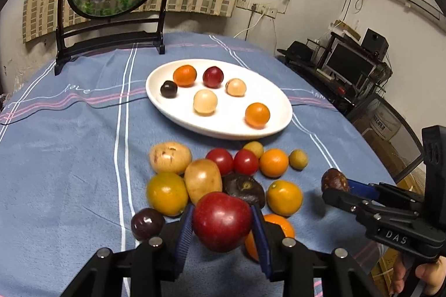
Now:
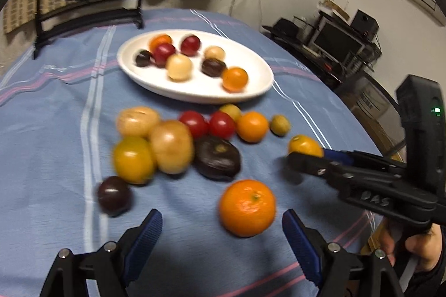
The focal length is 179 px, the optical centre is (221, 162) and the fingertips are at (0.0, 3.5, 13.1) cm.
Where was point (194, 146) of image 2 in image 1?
[222, 182]
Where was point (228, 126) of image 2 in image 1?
[253, 164]
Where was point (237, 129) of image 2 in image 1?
[260, 165]
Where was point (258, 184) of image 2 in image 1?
[280, 219]
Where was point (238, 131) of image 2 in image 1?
[261, 167]
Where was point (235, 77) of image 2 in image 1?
[258, 114]
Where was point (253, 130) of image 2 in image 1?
[275, 167]
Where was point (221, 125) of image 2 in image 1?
[247, 162]
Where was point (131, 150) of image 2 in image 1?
[166, 186]
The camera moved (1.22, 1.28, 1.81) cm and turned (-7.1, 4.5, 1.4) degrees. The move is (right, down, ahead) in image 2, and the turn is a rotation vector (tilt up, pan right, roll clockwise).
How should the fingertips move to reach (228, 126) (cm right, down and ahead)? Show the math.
Same point in image 1: (253, 164)
Lens distortion: small
Corrected for the turn = (253, 164) rotated by (7.1, -4.5, -1.4) degrees = (239, 141)
Disparity in y = 141 - 126 = 15 px
Pixels from centre = 141 - 162 = -21 px
Depth = (focal length · move down - pixels from centre · move ahead) / disparity = (179 · 1.28 - (-21) · 1.81) / 15 = (229.12 - (-38.01)) / 15 = 267.13 / 15 = 17.8 cm
Right of the camera = (x - centre x) · depth / focal length = (228 - 221) · 17.8 / 179 = 0.7 cm
Down from the camera = (y - centre y) · depth / focal length = (126 - 162) · 17.8 / 179 = -3.6 cm
From the fingertips = (right, down, depth) - fingertips = (0.7, -3.6, 17.8) - (0.0, 3.5, 13.1) = (0.7, -7.1, 4.7) cm
Would the fingertips close on that exact spot? no
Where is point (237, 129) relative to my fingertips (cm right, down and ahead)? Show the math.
Same point in image 1: (260, 165)
Lens distortion: small
Corrected for the turn = (260, 165) rotated by (7.1, -4.5, -1.4) degrees = (245, 142)
Disparity in y = 142 - 129 = 13 px
Pixels from centre = 142 - 162 = -20 px
Depth = (focal length · move down - pixels from centre · move ahead) / disparity = (179 · 1.28 - (-20) · 1.81) / 13 = (229.12 - (-36.2)) / 13 = 265.32 / 13 = 20.4 cm
Right of the camera = (x - centre x) · depth / focal length = (237 - 221) · 20.4 / 179 = 1.8 cm
Down from the camera = (y - centre y) · depth / focal length = (129 - 162) · 20.4 / 179 = -3.8 cm
From the fingertips = (right, down, depth) - fingertips = (1.8, -3.8, 20.4) - (0.0, 3.5, 13.1) = (1.8, -7.3, 7.3) cm
Would the fingertips close on that exact spot? no
